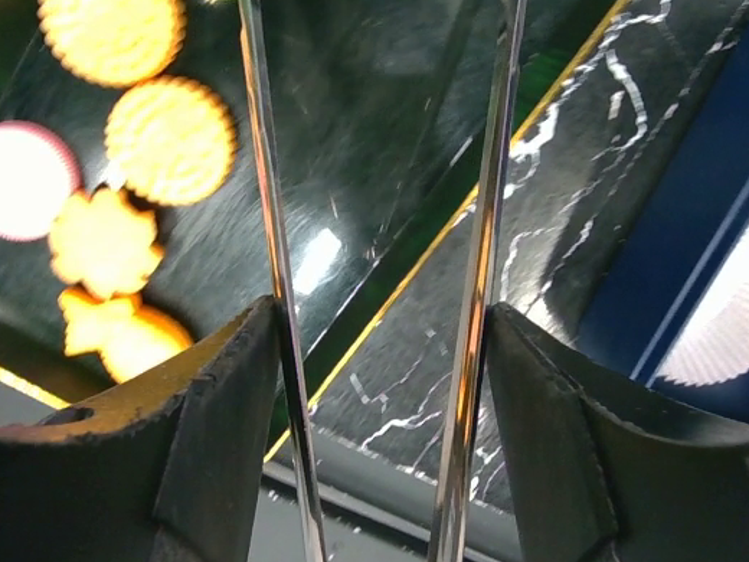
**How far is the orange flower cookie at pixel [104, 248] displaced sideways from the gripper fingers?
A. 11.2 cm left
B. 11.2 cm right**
A

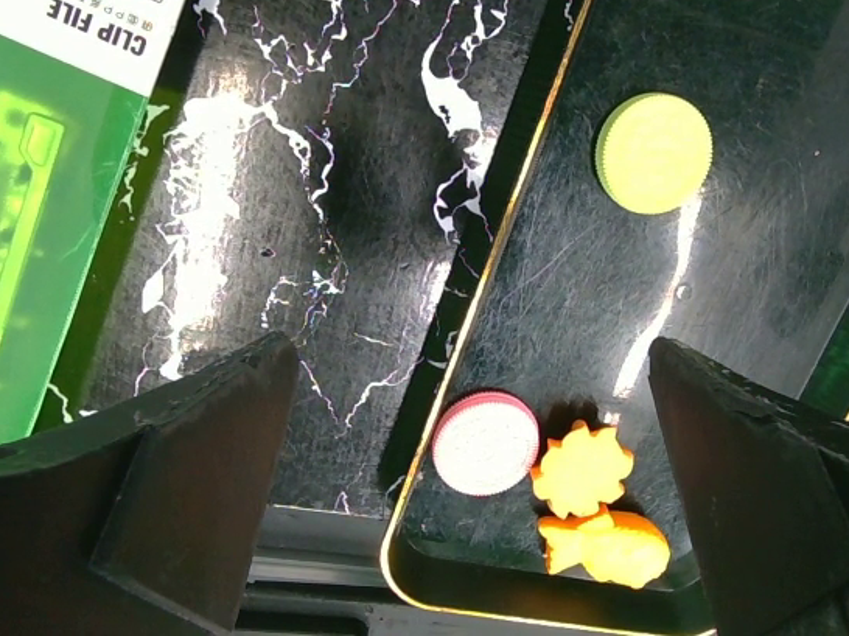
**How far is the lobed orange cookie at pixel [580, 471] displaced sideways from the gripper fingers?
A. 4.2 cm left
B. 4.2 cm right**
B

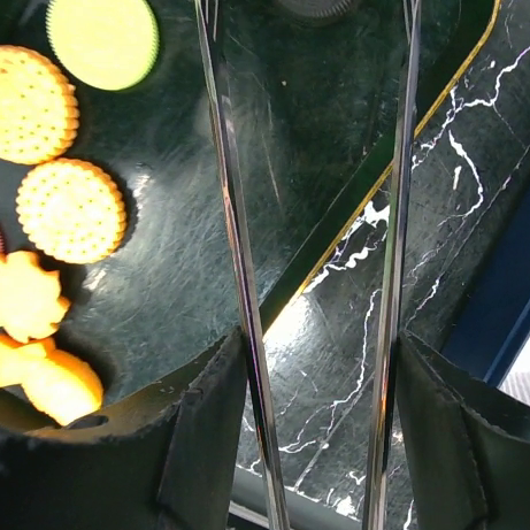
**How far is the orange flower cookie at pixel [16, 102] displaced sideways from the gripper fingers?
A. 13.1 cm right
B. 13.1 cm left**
B

